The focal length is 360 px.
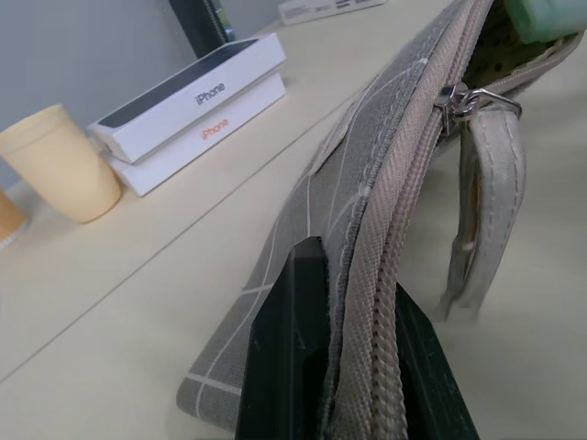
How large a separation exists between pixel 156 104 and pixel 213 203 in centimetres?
11.0

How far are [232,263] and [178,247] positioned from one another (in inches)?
2.13

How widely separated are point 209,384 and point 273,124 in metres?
0.24

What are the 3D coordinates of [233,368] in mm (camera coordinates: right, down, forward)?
(-20, 49, 119)

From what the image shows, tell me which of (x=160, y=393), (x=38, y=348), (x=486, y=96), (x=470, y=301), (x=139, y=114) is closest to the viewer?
(x=486, y=96)

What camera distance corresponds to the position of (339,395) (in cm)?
5.9

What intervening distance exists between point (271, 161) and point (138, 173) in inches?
4.69

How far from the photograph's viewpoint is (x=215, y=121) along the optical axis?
331 mm

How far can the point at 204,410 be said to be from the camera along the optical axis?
0.403 feet

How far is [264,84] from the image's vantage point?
35.1cm

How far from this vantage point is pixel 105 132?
298 mm

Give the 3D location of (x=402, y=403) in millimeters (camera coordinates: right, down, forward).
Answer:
(17, 29, 56)

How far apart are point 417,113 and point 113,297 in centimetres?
20.8

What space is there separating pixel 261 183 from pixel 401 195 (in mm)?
188

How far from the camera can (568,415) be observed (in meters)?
0.09

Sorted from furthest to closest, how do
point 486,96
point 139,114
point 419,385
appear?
point 139,114, point 486,96, point 419,385

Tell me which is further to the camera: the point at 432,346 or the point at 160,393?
the point at 160,393

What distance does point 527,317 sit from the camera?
113mm

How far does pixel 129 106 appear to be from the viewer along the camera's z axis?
338mm

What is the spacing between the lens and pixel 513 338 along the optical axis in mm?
110

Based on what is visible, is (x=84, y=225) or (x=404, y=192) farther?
(x=84, y=225)

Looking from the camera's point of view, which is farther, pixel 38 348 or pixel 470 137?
pixel 38 348

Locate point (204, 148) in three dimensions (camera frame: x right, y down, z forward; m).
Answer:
(-0.082, -0.067, 0.333)
